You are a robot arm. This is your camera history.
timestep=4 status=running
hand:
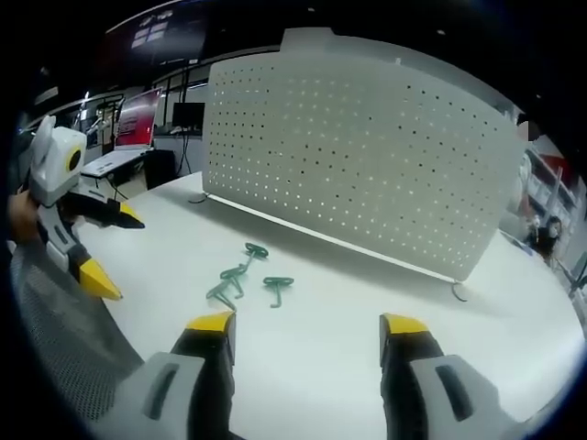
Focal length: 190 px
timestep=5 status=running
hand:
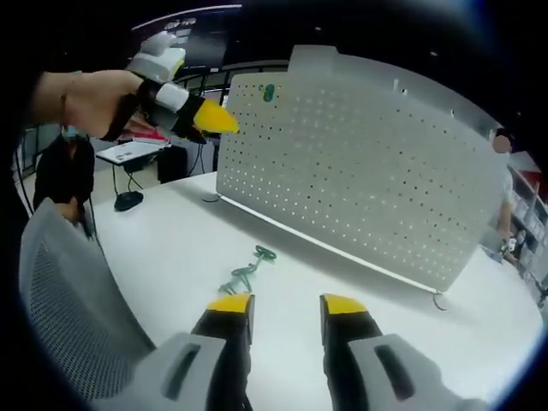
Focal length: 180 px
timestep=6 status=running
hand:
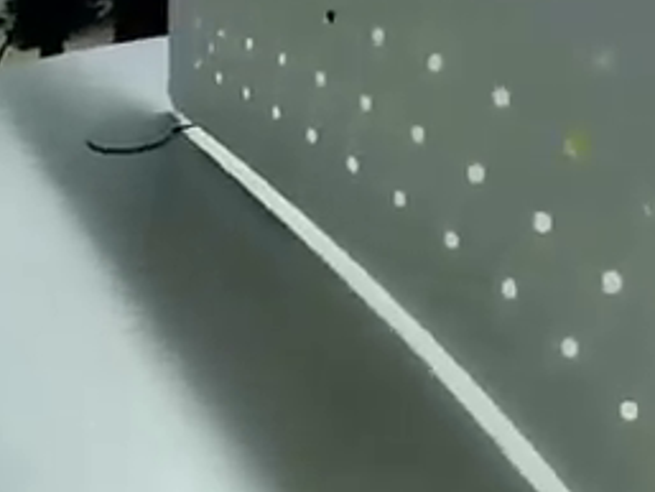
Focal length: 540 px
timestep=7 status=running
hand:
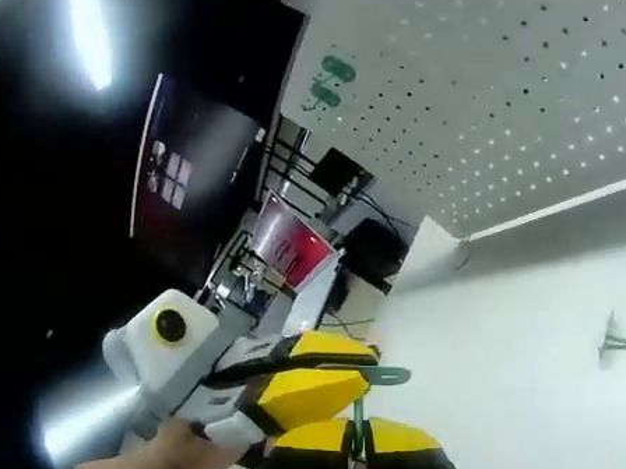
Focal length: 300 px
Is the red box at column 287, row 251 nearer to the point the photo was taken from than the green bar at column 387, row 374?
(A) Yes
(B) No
(B)
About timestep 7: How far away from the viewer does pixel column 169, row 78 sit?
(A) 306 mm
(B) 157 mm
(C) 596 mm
(C)
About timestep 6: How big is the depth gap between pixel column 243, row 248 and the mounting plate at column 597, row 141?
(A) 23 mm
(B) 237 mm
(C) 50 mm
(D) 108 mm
(D)
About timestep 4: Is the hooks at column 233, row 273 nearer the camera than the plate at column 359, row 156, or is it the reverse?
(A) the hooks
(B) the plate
(A)
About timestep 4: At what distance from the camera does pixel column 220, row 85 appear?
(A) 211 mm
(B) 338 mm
(B)
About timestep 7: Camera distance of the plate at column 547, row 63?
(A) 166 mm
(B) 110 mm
(A)
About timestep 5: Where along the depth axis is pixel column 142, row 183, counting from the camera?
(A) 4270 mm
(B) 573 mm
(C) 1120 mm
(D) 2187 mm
(D)
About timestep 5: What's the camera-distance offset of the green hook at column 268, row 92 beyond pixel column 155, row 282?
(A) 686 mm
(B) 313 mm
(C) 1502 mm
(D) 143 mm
(D)
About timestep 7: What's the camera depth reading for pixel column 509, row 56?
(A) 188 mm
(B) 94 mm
(A)
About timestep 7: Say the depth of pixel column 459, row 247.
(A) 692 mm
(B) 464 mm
(B)
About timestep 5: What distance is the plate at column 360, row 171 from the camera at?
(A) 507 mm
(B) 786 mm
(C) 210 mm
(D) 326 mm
(D)
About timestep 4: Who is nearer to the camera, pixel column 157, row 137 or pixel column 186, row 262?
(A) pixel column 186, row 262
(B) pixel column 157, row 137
(A)
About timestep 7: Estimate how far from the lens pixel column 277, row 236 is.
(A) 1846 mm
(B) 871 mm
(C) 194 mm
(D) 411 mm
(B)
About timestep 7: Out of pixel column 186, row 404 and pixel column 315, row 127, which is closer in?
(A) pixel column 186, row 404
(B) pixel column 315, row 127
(A)
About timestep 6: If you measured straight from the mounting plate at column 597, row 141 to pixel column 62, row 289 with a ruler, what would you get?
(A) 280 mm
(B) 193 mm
(B)
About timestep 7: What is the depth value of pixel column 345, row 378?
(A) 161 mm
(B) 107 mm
(B)
